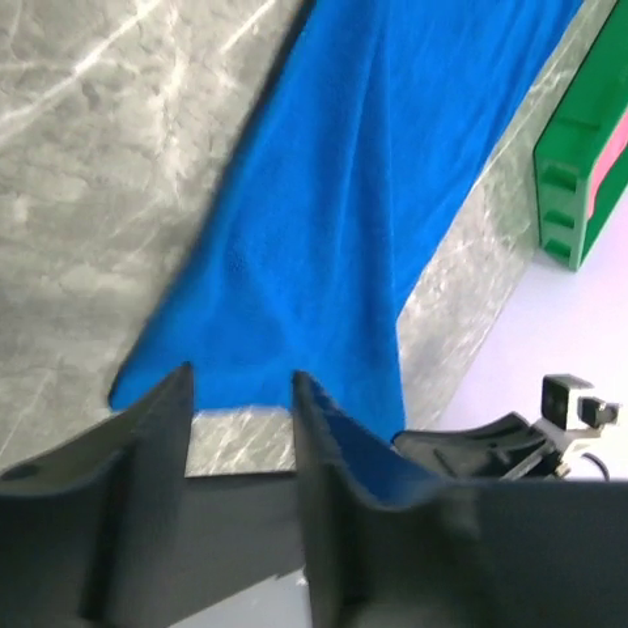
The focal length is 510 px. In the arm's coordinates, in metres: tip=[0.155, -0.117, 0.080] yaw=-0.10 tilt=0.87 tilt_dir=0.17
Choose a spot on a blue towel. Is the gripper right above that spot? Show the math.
Blue towel: at (397, 94)
Going straight down, the gripper lands at: (94, 280)
Gap right in the picture: about 0.194 m
Gap up in the picture: about 0.029 m
Picture right, in the arm's axes = (cos(yaw), sin(yaw)) = (cos(-0.10), sin(-0.10)) = (0.995, -0.100)
Picture up, in the arm's axes = (-sin(yaw), cos(yaw)) = (0.100, 0.995)
Move = gap right * picture right + gap up * picture up = 0.194 * (0.995, -0.100) + 0.029 * (0.100, 0.995) = (0.196, 0.009) m
Goal = tip + move = (0.155, -0.117) + (0.196, 0.009) = (0.351, -0.108) m
Length of the move = sqrt(0.196^2 + 0.009^2) = 0.196 m
Lined up (within 0.02 m)? 0.196 >= 0.02, so no
